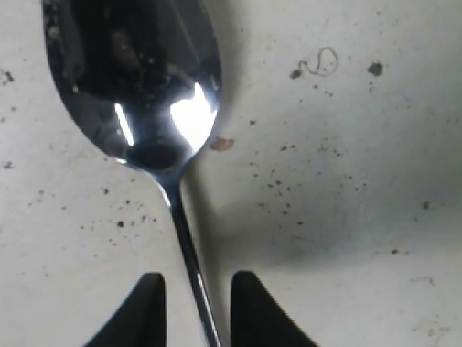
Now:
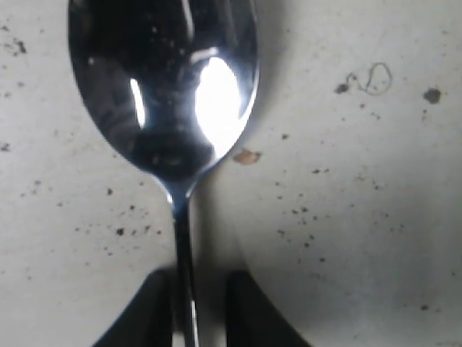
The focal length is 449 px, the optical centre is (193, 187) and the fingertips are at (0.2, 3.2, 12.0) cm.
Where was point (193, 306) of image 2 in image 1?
[199, 277]
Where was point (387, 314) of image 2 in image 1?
[363, 262]
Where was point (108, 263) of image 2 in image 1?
[114, 252]
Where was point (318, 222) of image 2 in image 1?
[292, 192]
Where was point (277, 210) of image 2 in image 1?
[255, 186]
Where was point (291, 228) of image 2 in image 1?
[269, 200]
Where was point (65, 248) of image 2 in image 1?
[74, 245]
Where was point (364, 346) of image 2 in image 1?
[347, 292]
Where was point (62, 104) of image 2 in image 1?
[52, 121]
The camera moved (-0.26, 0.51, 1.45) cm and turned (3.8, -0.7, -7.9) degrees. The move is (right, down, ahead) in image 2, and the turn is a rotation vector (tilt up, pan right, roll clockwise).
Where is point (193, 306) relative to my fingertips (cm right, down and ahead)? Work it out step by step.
In image 1: (199, 277)
Lens distortion: small
Corrected for the turn = (199, 277) rotated by (-3.8, 0.7, 7.9) degrees = (190, 309)
Shift in x = 190 - 193 = -3 px, too small to triangulate
Depth by eye: about 11.8 cm
Right of the camera = (x - centre x) * depth / focal length = (193 - 193) * 11.8 / 449 = 0.0 cm
Down from the camera = (y - centre y) * depth / focal length = (306 - 187) * 11.8 / 449 = 3.1 cm
Offset = (right, down, depth) - fingertips = (0.0, 3.1, 11.8) - (0.2, 3.2, 12.0) = (-0.2, -0.1, -0.2) cm
If I closed now, would that point be between the fingertips? yes
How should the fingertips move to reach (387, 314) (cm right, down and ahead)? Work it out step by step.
In image 1: (363, 262)
Lens distortion: small
Corrected for the turn = (363, 262) rotated by (-3.8, 0.7, 7.9) degrees = (358, 317)
Shift in x = 358 - 387 = -29 px
Pixels from centre = 358 - 193 = 165 px
Depth = (focal length * move right - pixels from centre * move ahead) / shift = (449 * (-0.26) - 165 * 1.45) / (-29) = (-116.74 - 239.25) / (-29) = -355.99 / (-29) = 12.3 cm
Right of the camera = (x - centre x) * depth / focal length = (387 - 193) * 12.3 / 449 = 5.3 cm
Down from the camera = (y - centre y) * depth / focal length = (314 - 187) * 12.3 / 449 = 3.5 cm
Offset = (right, down, depth) - fingertips = (5.3, 3.5, 12.3) - (0.2, 3.2, 12.0) = (5.1, 0.3, 0.3) cm
If I closed now, would that point be between the fingertips? no
